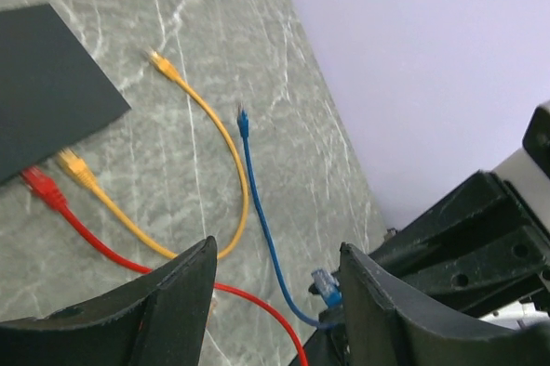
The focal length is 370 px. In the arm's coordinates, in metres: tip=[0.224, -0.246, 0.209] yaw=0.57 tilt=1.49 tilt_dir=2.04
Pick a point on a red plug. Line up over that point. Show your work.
Red plug: pixel (37, 180)
Going straight down, the gripper lands at: (65, 321)
Gap right in the picture ≈ -0.056 m
Gap up in the picture ≈ 0.082 m
Picture right, in the arm's axes = (cos(yaw), sin(yaw)) = (cos(0.57), sin(0.57)) = (0.842, 0.540)
Picture up, in the arm's axes = (-sin(yaw), cos(yaw)) = (-0.540, 0.842)
Move = gap right × picture right + gap up × picture up = -0.056 × (0.842, 0.540) + 0.082 × (-0.540, 0.842) = (-0.091, 0.039) m
Goal = tip + move = (0.224, -0.246) + (-0.091, 0.039) = (0.133, -0.207) m
Distance to move = √((-0.091)² + 0.039²) = 0.099 m
Lined up before the move (within 0.02 m)? 0.099 ≥ 0.02, so no
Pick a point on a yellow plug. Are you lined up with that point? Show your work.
Yellow plug: pixel (73, 163)
Going straight down, the gripper lands at: (65, 321)
Gap right in the picture ≈ -0.040 m, ignoring height (the point only appears right of the landing spot because of the viewpoint)
Gap up in the picture ≈ 0.106 m
Picture right, in the arm's axes = (cos(yaw), sin(yaw)) = (cos(0.57), sin(0.57)) = (0.842, 0.540)
Picture up, in the arm's axes = (-sin(yaw), cos(yaw)) = (-0.540, 0.842)
Move = gap right × picture right + gap up × picture up = -0.040 × (0.842, 0.540) + 0.106 × (-0.540, 0.842) = (-0.091, 0.068) m
Goal = tip + move = (0.224, -0.246) + (-0.091, 0.068) = (0.133, -0.178) m
Distance to move = √((-0.091)² + 0.068²) = 0.114 m
Lined up (within 0.02 m)? 0.114 ≥ 0.02, so no
